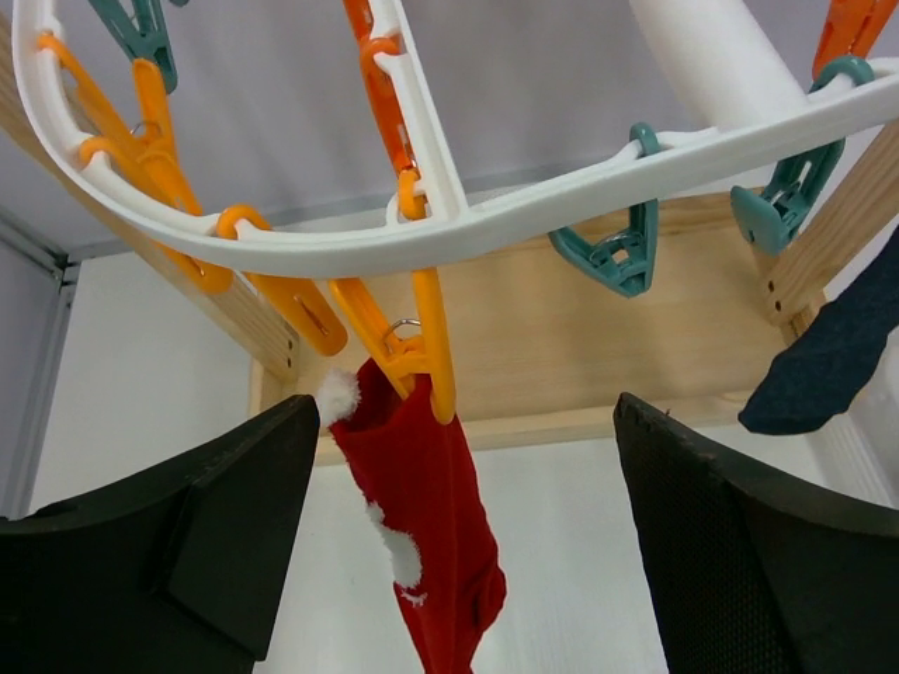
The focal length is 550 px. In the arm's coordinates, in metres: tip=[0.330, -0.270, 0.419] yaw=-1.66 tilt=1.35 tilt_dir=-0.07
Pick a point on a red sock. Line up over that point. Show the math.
Red sock: pixel (441, 610)
Going straight down, the gripper lands at: (503, 558)
Offset right in the picture ~ -0.018 m
Offset up in the picture ~ -0.048 m
Picture right, in the arm's axes = (cos(yaw), sin(yaw)) = (cos(-1.66), sin(-1.66)) = (-0.089, -0.996)
Picture up, in the arm's axes = (-sin(yaw), cos(yaw)) = (0.996, -0.089)
Move = offset right * picture right + offset up * picture up = -0.018 * (-0.089, -0.996) + (-0.048) * (0.996, -0.089) = (-0.046, 0.022) m
Target = tip + move = (0.330, -0.270) + (-0.046, 0.022) = (0.284, -0.248) m
Length of the move = sqrt((-0.046)**2 + 0.022**2) = 0.051 m
Lined up already (within 0.02 m)? 0.051 >= 0.02, so no
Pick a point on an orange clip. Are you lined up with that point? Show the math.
Orange clip: pixel (301, 305)
Going straight down, the gripper lands at: (503, 558)
Offset right in the picture ~ -0.048 m
Offset up in the picture ~ 0.034 m
Picture right, in the arm's axes = (cos(yaw), sin(yaw)) = (cos(-1.66), sin(-1.66)) = (-0.089, -0.996)
Picture up, in the arm's axes = (-sin(yaw), cos(yaw)) = (0.996, -0.089)
Move = offset right * picture right + offset up * picture up = -0.048 * (-0.089, -0.996) + 0.034 * (0.996, -0.089) = (0.038, 0.045) m
Target = tip + move = (0.330, -0.270) + (0.038, 0.045) = (0.368, -0.225) m
Length of the move = sqrt(0.038**2 + 0.045**2) = 0.059 m
Lined up (within 0.02 m)? 0.059 >= 0.02, so no
